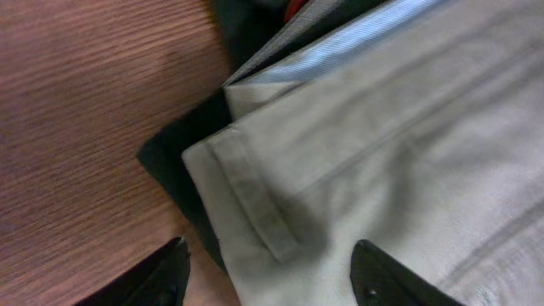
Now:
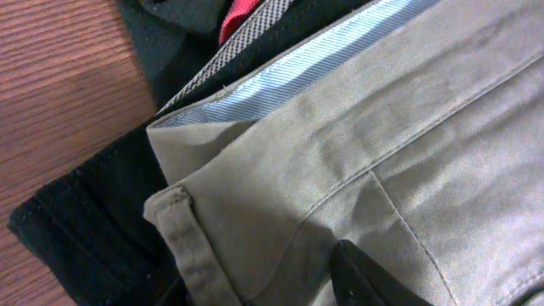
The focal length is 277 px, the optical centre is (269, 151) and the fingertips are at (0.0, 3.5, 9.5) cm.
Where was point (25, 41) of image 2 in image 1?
[134, 11]
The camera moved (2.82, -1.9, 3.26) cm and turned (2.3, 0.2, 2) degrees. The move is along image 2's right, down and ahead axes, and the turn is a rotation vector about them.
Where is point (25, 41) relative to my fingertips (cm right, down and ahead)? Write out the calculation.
In image 1: (134, 11)
Lens distortion: small
Corrected for the turn = (134, 11) rotated by (-2.3, -0.2, -2) degrees = (131, 29)
Disparity in x = 131 - 25 = 106 px
Pixels from centre = 131 - 269 = -138 px
Depth = (focal length × move right - pixels from centre × move ahead) / disparity = (277 × 2.82 - (-138) × 3.26) / 106 = (781.14 - (-449.88)) / 106 = 1231.02 / 106 = 11.6 cm
Right of the camera = (x - centre x) × depth / focal length = (25 - 269) × 11.6 / 277 = -10.2 cm
Down from the camera = (y - centre y) × depth / focal length = (41 - 151) × 11.6 / 277 = -4.6 cm
Offset = (right, down, depth) - fingertips = (-10.2, -4.6, 11.6) - (0.0, 3.5, 9.5) = (-10.2, -8.1, 2.1) cm
Would closing now pinch that exact spot? no
